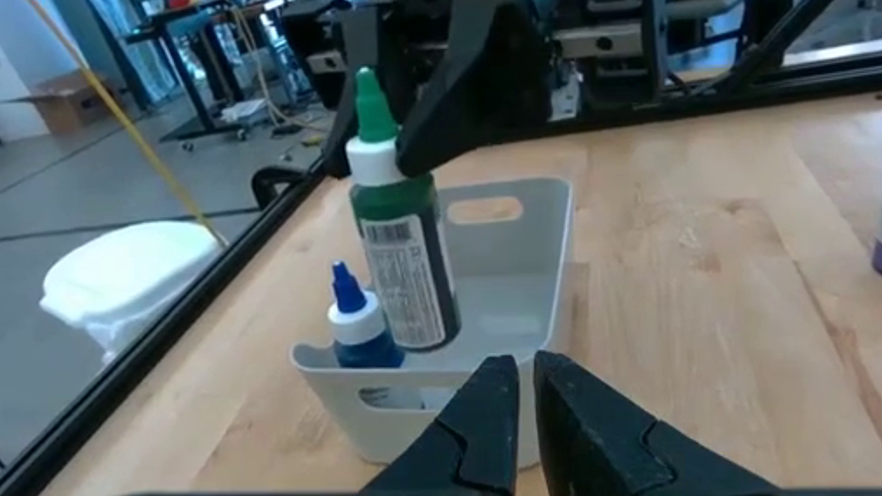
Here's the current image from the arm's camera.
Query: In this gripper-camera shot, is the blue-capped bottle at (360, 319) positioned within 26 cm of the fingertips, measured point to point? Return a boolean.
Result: true
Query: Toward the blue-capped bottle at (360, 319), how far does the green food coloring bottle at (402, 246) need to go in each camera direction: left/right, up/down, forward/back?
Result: 2.7 cm left, then 3.4 cm down, then 5.5 cm forward
